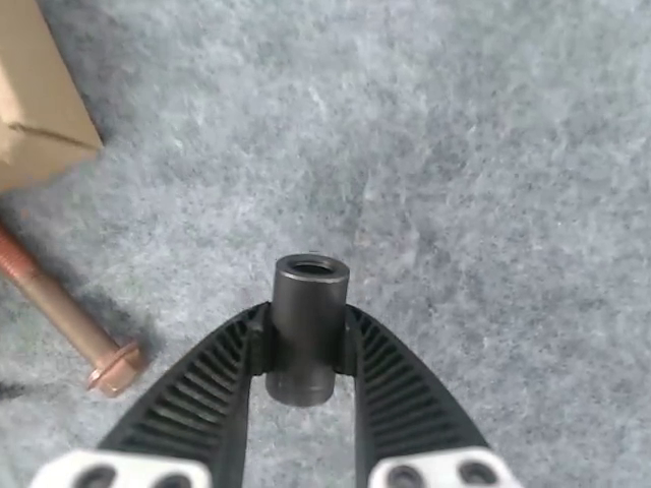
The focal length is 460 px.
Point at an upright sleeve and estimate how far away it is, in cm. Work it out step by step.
Location: (307, 290)
Endpoints: (302, 406), (313, 253)
Size in pixels = √((313 − 302)² + (406 − 253)²) = 153 px
Actual size ≈ 4.1 cm
Distance from the camera = focal length × actual size ÷ size in pixels = 460 × 4.1 ÷ 153 = 12.3 cm
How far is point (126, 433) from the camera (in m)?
0.08
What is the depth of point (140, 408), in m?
0.09
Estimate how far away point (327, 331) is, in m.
0.12
